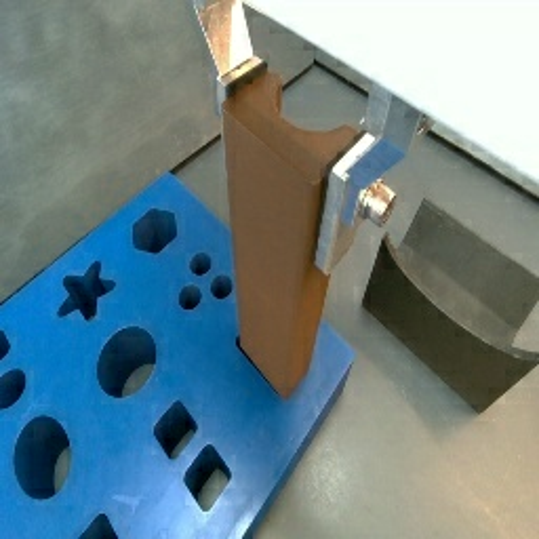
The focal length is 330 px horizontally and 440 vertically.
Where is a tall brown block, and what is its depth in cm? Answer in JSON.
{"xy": [278, 171], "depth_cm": 11.9}
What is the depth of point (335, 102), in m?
0.478
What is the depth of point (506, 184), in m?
0.395
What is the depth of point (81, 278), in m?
0.273
